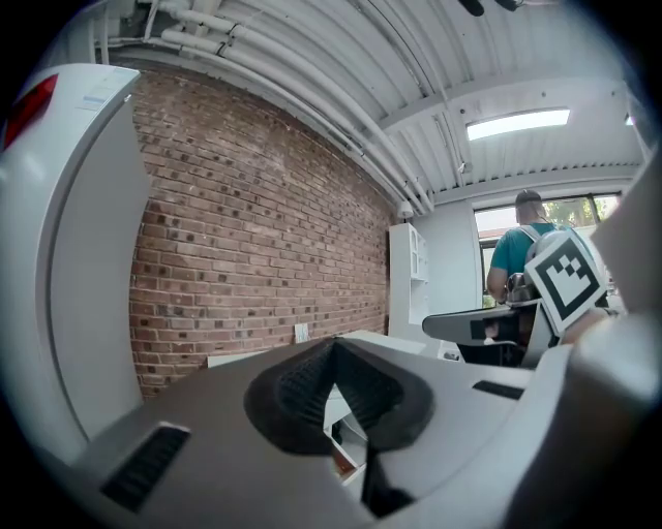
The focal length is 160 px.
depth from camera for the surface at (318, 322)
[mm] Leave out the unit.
1083

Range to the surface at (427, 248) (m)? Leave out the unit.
2.506

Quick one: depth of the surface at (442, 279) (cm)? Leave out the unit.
233.8

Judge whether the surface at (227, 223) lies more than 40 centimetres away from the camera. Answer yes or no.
Yes

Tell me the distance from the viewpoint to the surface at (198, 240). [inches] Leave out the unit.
23.9

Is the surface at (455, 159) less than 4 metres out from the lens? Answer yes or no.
Yes

